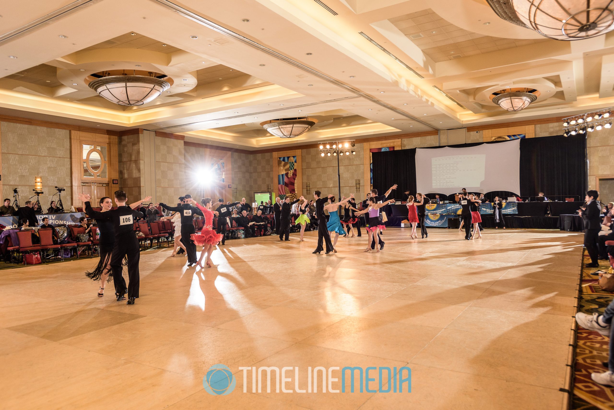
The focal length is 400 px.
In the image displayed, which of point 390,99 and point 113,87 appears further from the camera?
point 390,99

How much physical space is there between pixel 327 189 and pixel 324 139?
2.86 metres

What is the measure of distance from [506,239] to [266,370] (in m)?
11.3

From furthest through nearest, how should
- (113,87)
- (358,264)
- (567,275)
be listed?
(113,87), (358,264), (567,275)

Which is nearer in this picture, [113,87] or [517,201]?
[113,87]

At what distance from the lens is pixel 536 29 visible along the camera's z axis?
532 cm

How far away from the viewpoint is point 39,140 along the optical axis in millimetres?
14820

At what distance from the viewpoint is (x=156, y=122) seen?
15.3 meters

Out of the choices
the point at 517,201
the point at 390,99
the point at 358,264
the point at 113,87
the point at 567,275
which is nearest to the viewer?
the point at 567,275

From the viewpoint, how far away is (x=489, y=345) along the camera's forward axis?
3.68 metres

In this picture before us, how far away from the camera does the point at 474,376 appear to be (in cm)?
308

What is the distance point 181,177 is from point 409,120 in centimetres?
1025

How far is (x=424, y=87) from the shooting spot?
516 inches

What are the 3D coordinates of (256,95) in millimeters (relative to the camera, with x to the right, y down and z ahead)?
(-1655, -3599, 13273)

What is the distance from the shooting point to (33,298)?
6223 millimetres

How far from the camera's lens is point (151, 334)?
431 cm

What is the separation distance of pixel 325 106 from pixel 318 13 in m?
5.98

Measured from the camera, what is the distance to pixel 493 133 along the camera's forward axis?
1811cm

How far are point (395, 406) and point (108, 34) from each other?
26.2 feet

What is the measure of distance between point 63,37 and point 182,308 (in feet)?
19.2

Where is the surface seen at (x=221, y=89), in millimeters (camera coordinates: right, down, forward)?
(-2760, -3757, 13078)

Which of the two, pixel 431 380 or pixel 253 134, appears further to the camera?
pixel 253 134

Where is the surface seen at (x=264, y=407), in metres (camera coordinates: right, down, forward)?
(-0.29, 1.36, 2.71)
